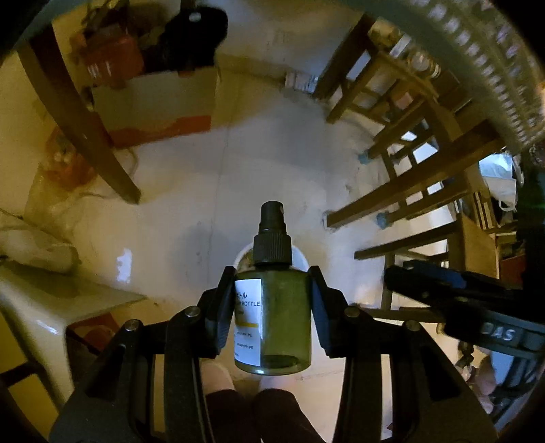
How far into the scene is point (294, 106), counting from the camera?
0.831 m
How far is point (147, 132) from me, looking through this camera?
0.552 m
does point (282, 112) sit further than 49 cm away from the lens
yes
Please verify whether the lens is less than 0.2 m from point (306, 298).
yes
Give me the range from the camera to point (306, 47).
0.668 m
